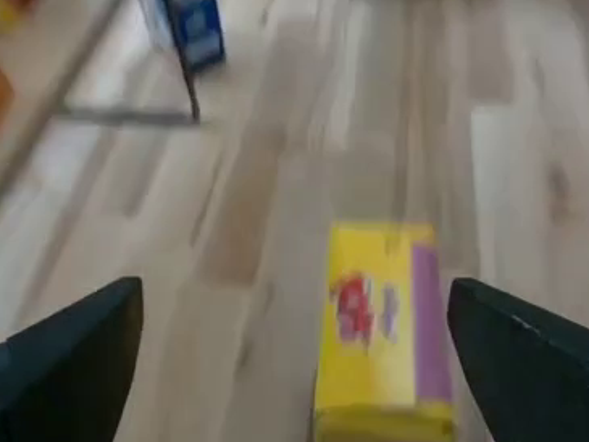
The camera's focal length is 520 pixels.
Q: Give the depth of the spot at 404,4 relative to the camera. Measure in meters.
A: approx. 0.493 m
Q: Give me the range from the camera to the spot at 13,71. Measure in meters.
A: approx. 0.223 m
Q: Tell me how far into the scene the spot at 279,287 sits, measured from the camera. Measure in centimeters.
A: approx. 32.0 cm
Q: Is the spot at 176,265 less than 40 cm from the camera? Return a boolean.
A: true
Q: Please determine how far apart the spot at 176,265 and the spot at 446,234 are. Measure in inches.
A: approx. 6.8 in
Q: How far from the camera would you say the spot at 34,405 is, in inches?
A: approx. 2.4 in
